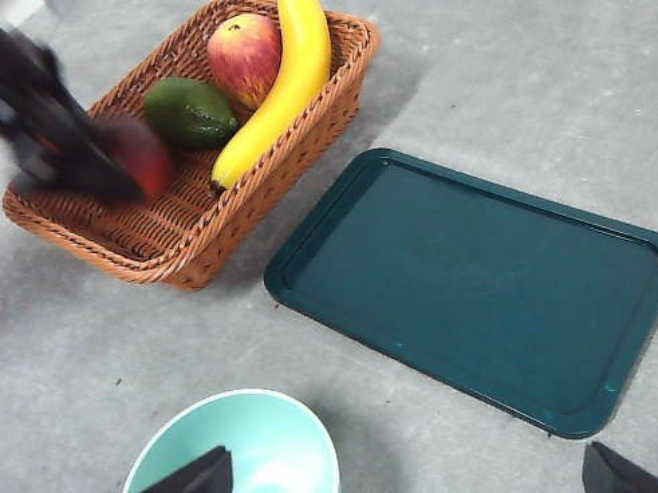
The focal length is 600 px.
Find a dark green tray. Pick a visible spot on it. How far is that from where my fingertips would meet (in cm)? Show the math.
Where the fingertips would meet: at (412, 464), depth ≈ 12.3 cm
Dark green tray: at (476, 287), depth ≈ 42.2 cm
Ahead = object depth − fingertip depth = 42.2 − 12.3 = 29.9 cm
Right of the fingertips ≈ 4.7 cm
Down from the fingertips ≈ -5.2 cm
Distance = √(ahead² + right² + down²) = √(29.9² + 4.7² + (-5.2)²) = 30.7 cm
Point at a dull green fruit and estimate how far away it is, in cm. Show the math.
Location: (188, 114)
Edges: (164, 139), (216, 87)
Span in pixels = √((216 − 164)² + (139 − 87)²) = 74 px
Real span ≈ 6.2 cm
Distance = focal length × real span / span in pixels = 600 × 6.2 / 74 = 50.3 cm
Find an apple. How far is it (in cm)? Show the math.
Location: (243, 56)
Edges: (207, 44), (278, 71)
Span in pixels = √((278 − 207)² + (71 − 44)²) = 76 px
Real span ≈ 6.4 cm
Distance = focal length × real span / span in pixels = 600 × 6.4 / 76 = 50.5 cm
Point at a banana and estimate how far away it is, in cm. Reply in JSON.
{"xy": [274, 94], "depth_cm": 48.4}
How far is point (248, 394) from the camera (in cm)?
35.4
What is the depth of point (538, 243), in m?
0.43
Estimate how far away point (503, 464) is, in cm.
35.7
